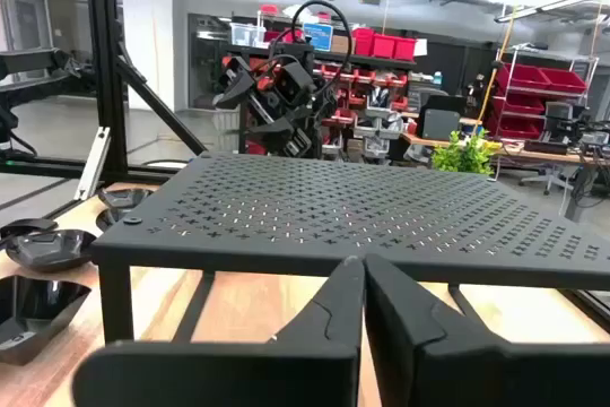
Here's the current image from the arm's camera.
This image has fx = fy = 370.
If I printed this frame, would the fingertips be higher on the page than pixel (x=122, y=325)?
yes
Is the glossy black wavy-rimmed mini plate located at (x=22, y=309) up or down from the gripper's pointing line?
down
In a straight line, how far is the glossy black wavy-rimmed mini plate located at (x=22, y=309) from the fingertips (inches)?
14.6
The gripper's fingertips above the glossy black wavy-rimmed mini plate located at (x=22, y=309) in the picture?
yes
